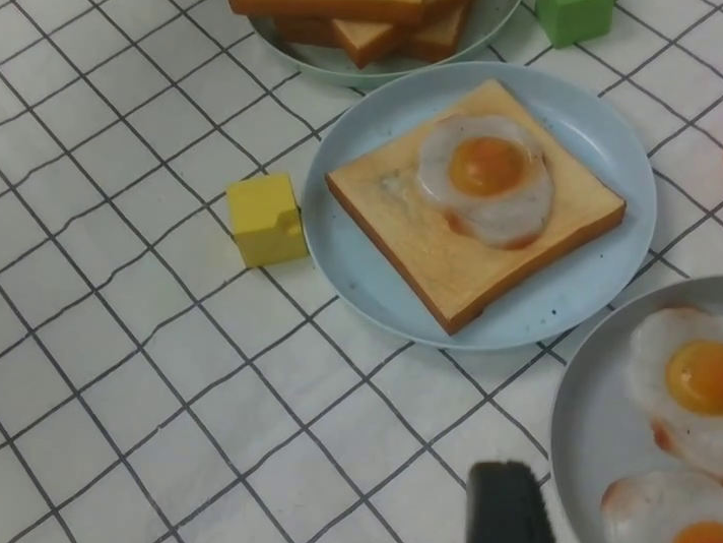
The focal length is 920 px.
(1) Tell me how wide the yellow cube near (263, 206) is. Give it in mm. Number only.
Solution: 37
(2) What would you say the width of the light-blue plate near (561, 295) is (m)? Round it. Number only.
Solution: 0.19
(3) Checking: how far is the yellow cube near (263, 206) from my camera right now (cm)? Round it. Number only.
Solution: 49
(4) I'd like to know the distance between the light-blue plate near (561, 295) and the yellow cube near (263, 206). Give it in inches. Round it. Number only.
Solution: 6
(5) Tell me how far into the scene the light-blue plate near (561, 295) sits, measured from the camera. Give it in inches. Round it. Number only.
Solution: 19
